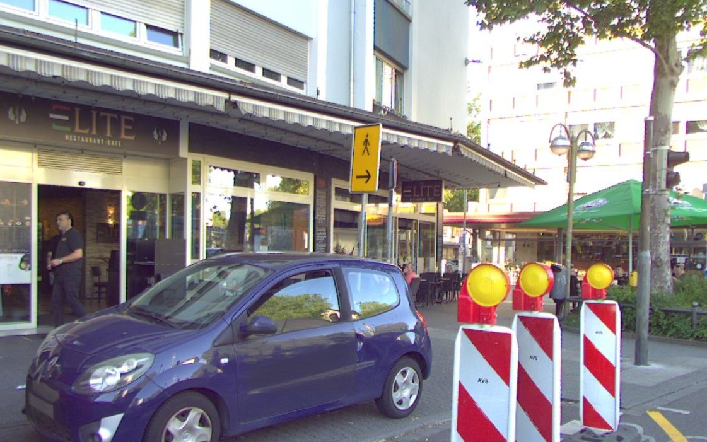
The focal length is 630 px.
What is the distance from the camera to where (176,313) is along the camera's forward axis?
466 cm

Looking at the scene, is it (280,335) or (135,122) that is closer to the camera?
(280,335)

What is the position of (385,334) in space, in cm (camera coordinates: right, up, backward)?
(28, -98, -557)

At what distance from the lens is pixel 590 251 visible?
4227 cm

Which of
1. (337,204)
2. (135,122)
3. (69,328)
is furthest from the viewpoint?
(337,204)

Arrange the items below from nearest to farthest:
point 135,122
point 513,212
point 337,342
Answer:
point 337,342 → point 135,122 → point 513,212

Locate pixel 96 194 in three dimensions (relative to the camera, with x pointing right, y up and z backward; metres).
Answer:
(-6.67, 0.67, -15.91)

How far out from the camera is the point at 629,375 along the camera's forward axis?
800 cm

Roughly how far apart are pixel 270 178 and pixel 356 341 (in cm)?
813

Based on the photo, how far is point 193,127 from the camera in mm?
10832

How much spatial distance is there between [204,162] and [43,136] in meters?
2.73

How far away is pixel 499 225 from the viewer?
122ft

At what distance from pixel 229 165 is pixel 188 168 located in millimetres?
926

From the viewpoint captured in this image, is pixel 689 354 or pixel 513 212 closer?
pixel 689 354

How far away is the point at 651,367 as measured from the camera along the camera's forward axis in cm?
845

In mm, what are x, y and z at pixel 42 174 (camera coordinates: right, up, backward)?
(-4937, 713, -9700)

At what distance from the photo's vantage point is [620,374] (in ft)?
26.3

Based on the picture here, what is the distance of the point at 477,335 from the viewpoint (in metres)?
10.9

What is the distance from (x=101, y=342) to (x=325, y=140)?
8.77m

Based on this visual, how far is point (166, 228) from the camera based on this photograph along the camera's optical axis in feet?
36.3

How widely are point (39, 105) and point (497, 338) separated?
26.6 ft

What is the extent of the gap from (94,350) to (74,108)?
20.7 ft
